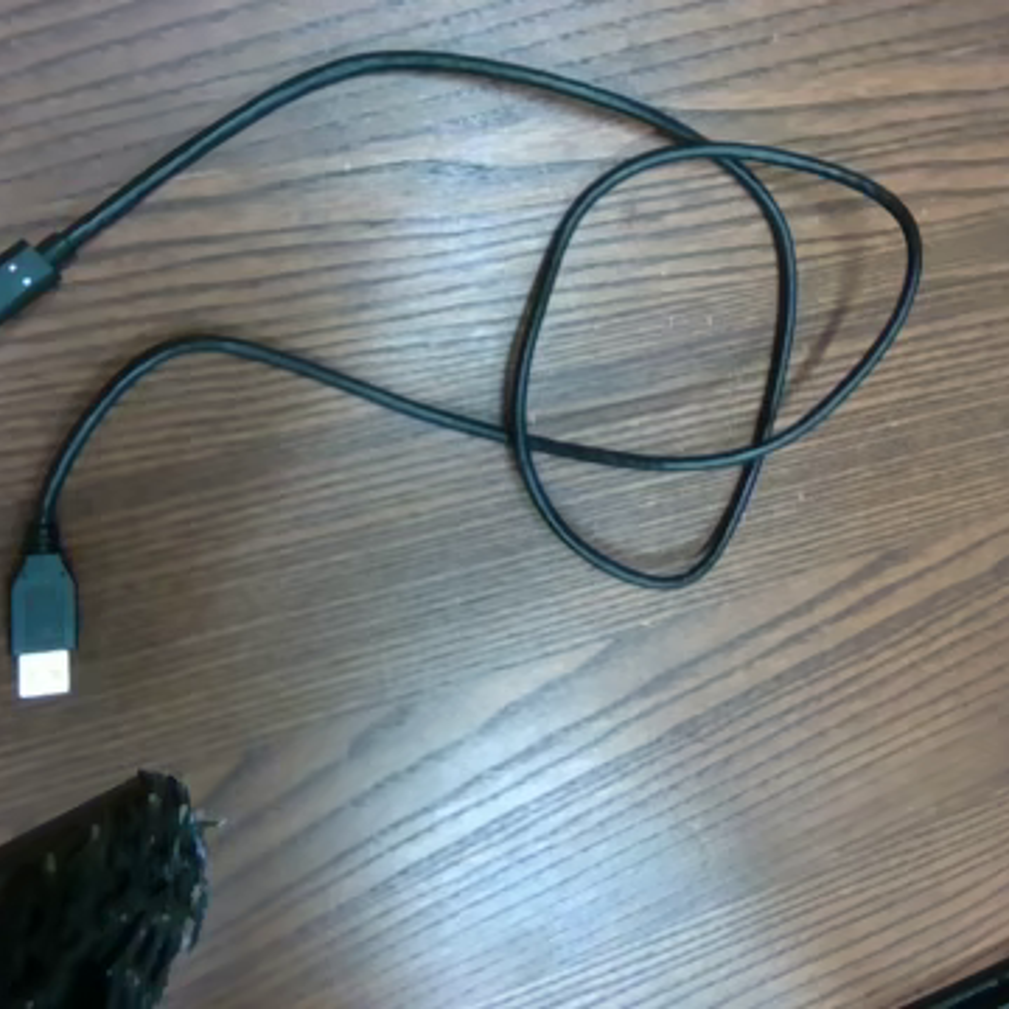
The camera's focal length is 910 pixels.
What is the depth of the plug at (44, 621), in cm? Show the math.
Actual span ≈ 4.1 cm
Edge pixels: (44, 550), (44, 696)
Span in pixels = 696 - 550 = 146 px
Depth = focal length * actual span / span in pixels = 910 * 4.1 / 146 = 25.6 cm
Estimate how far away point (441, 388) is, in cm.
27.2
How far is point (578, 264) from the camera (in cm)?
27.6
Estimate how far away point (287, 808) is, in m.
0.286
